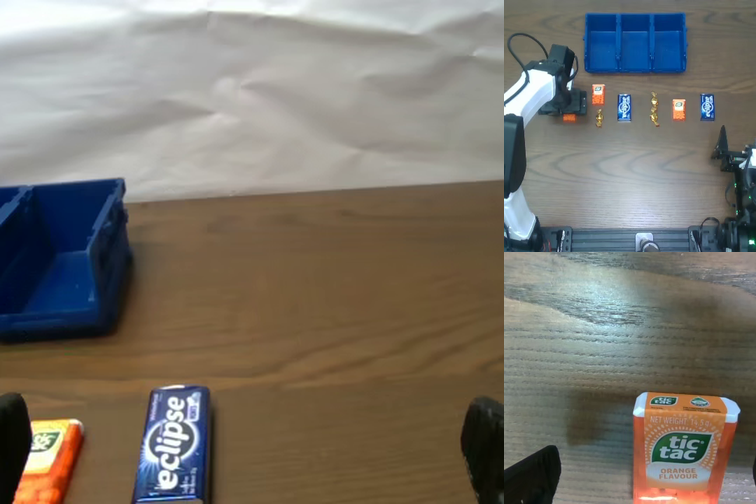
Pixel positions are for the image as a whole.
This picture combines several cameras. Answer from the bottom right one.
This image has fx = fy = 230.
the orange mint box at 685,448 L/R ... right
